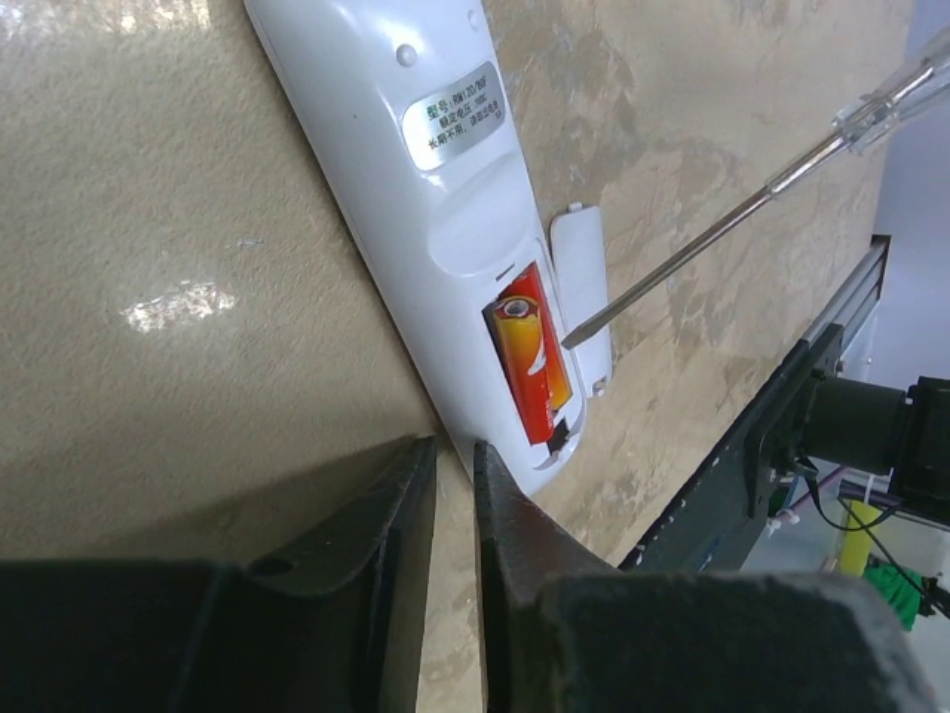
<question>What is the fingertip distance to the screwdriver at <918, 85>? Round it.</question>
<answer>Distance is 0.12 m.</answer>
